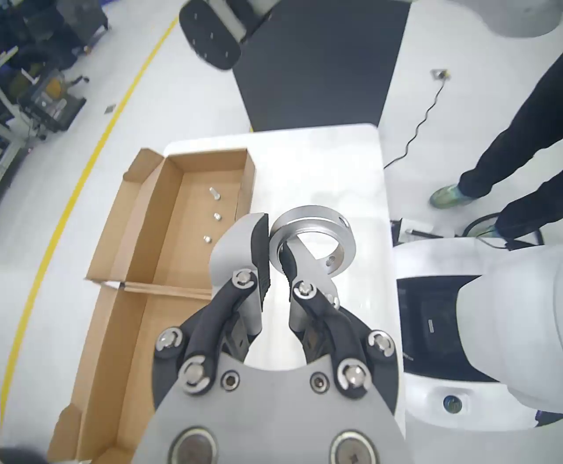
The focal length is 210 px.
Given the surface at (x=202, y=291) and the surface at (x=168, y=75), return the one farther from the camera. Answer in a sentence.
Comparing the surface at (x=202, y=291) with the surface at (x=168, y=75), the object at greater depth is the surface at (x=168, y=75).

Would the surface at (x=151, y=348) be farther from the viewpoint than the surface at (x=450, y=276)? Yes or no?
No.

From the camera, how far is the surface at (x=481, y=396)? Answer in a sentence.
The picture puts the surface at (x=481, y=396) at a depth of 0.517m.

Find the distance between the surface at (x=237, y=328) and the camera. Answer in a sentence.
The picture puts the surface at (x=237, y=328) at a depth of 0.085m.

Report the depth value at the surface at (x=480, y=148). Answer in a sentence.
In camera coordinates, the surface at (x=480, y=148) has a depth of 1.191m.

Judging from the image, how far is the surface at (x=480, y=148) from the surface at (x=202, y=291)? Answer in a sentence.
The vector from the surface at (x=480, y=148) to the surface at (x=202, y=291) has a length of 1.725m.

